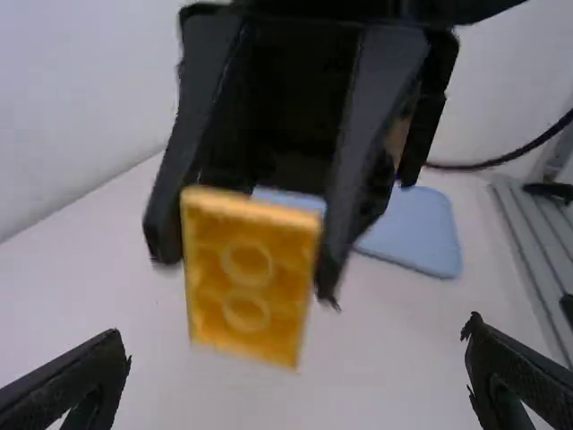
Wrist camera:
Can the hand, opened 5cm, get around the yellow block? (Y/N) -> Y
